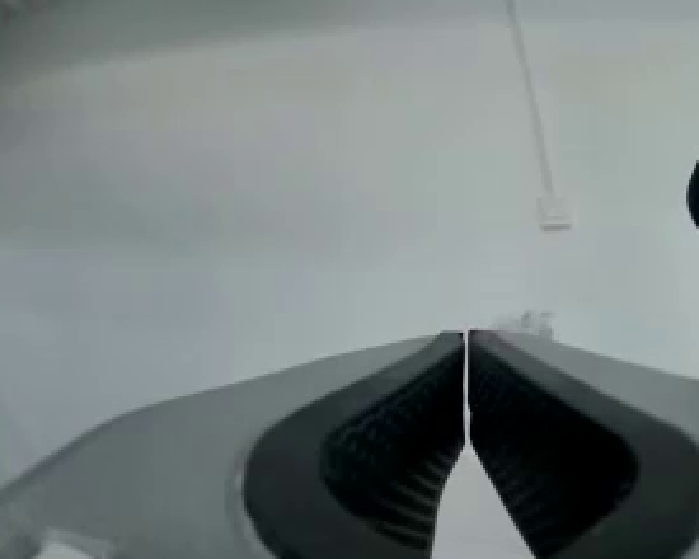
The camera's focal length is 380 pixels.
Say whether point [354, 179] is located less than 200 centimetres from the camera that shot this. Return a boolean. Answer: True
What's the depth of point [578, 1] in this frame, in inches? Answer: 38.8 inches
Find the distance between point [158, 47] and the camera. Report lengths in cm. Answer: 140.8 centimetres
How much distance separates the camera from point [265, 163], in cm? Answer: 121.6 centimetres
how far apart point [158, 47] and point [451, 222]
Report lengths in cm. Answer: 138.8 centimetres
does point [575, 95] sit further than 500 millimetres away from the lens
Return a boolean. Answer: True
